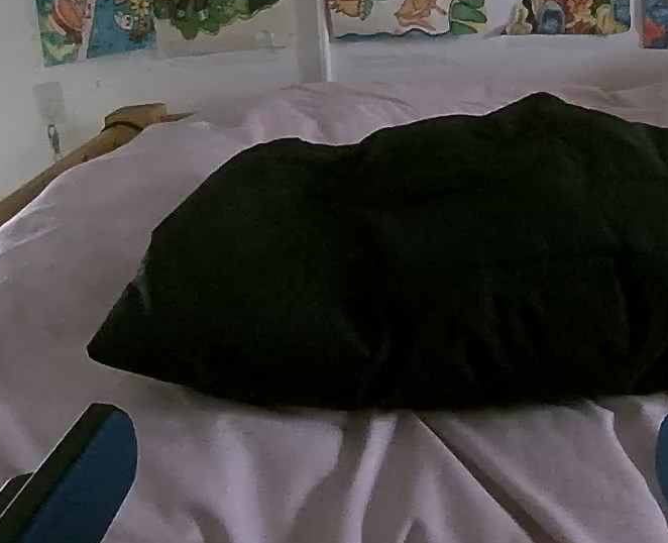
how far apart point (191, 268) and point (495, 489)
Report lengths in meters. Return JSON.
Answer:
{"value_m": 0.178}
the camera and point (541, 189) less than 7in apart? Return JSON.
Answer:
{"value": false}
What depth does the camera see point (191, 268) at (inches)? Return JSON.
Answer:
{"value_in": 11.8}
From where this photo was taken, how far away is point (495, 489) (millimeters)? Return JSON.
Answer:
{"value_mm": 260}
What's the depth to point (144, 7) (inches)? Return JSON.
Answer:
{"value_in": 38.7}
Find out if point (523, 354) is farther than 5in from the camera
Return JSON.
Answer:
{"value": true}
